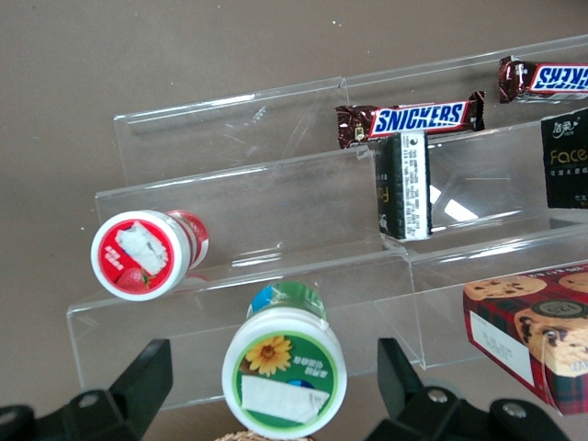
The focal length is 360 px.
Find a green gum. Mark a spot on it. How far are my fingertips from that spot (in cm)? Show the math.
Where the fingertips would meet: pixel (276, 342), depth ≈ 15.5 cm
Green gum: pixel (284, 371), depth ≈ 14.9 cm
Forward = object depth − fingertip depth = 14.9 − 15.5 = -0.6 cm
Right of the fingertips ≈ 0.4 cm
Down from the fingertips ≈ 1.1 cm
Distance = √(forward² + right² + down²) = √((-0.6)² + 0.4² + 1.1²) = 1.3 cm
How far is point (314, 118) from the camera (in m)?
0.380
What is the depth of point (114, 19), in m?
0.369
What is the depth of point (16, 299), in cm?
38.1
